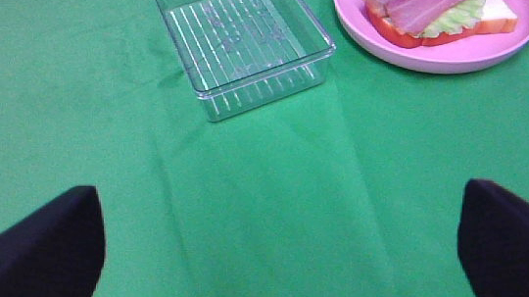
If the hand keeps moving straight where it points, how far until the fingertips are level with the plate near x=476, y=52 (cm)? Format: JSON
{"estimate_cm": 35.6}

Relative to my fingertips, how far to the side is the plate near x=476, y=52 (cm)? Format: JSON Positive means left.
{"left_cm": -19.9}

